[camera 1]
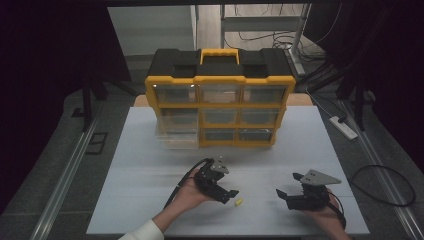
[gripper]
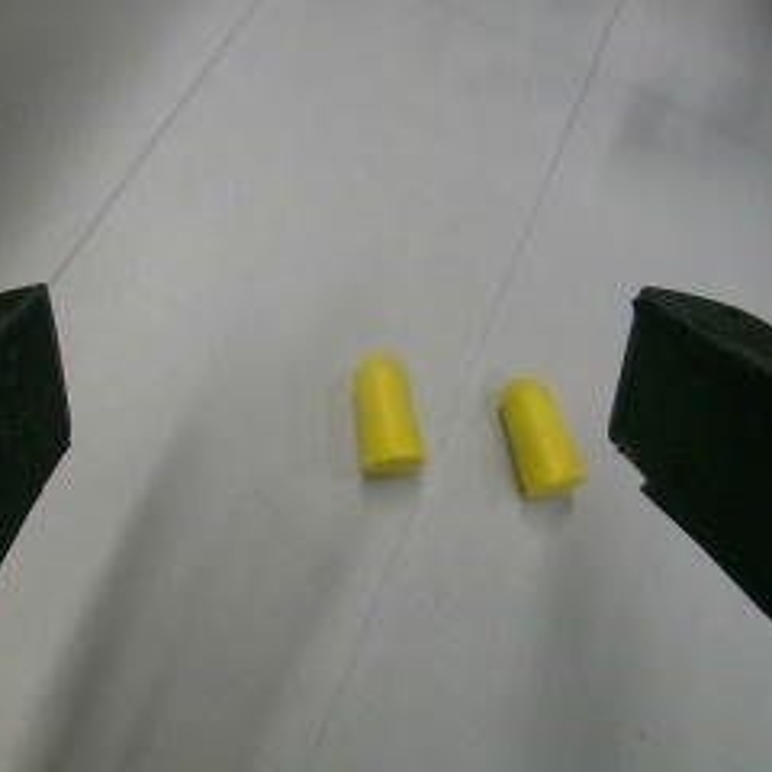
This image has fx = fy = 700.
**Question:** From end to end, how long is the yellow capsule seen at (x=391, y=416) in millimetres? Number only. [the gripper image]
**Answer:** 25

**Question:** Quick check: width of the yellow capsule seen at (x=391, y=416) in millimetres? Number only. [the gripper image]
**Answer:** 11

